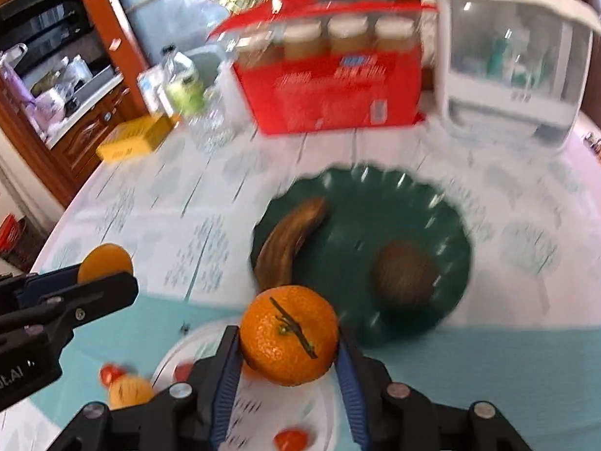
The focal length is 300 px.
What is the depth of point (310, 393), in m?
0.251
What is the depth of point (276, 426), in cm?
23.8
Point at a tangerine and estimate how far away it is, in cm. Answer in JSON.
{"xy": [288, 326], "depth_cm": 10.1}
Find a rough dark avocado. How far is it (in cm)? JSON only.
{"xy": [404, 273], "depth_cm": 23.6}
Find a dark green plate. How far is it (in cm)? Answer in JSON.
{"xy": [377, 207], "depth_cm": 34.4}
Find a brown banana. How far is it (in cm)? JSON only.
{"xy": [285, 240], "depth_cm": 30.6}
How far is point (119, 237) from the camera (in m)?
0.435
